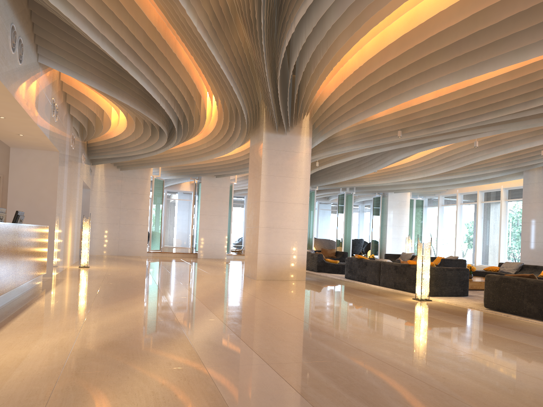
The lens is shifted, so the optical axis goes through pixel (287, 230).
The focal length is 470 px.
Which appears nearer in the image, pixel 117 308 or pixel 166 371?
pixel 166 371

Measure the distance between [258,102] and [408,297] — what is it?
6067 millimetres

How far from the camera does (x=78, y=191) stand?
13910 mm

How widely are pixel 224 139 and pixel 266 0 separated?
7743 millimetres

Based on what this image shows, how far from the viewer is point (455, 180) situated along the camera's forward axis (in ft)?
61.2

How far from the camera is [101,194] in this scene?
63.0ft

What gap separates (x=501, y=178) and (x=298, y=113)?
10280 millimetres

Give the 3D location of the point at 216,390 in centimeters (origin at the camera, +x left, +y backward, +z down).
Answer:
(47, -306, 104)

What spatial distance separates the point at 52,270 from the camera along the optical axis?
9730 mm

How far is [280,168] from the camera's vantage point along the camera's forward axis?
11329 mm

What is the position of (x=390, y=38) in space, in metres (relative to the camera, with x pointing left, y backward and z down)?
(-1.50, -6.85, -2.80)

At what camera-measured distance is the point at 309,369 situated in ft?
12.0

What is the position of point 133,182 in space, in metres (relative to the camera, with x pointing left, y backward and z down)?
(6.44, -19.60, -2.03)

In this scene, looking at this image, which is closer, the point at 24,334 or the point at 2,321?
the point at 24,334

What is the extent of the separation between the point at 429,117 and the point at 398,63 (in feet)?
9.70

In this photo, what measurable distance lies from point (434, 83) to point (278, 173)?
4.64 meters

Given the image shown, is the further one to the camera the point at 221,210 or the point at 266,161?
the point at 221,210

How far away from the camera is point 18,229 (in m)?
6.40

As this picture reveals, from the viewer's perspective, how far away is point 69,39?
716cm

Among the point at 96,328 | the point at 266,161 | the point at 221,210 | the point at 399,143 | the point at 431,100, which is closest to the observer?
the point at 96,328

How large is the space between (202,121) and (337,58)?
623cm

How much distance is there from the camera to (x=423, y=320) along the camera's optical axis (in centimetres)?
625

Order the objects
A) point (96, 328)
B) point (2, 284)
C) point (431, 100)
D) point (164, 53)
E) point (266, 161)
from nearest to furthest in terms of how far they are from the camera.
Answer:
point (96, 328), point (2, 284), point (164, 53), point (431, 100), point (266, 161)
